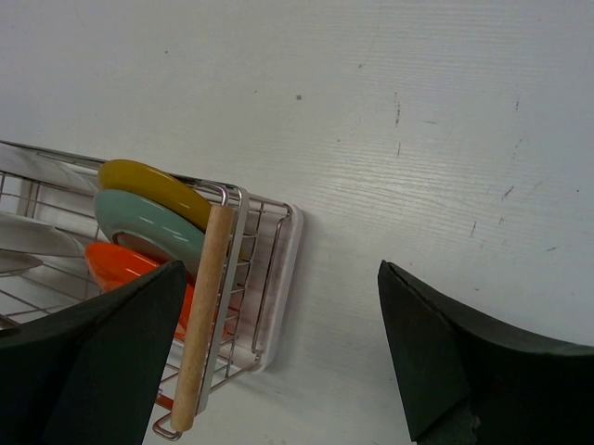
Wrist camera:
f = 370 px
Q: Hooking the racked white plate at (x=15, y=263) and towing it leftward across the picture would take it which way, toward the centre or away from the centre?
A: away from the centre
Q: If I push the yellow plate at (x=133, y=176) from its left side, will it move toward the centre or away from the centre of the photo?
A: toward the centre
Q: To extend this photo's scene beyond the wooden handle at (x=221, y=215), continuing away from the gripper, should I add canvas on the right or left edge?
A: left
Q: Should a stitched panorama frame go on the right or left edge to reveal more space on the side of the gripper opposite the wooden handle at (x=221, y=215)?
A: right
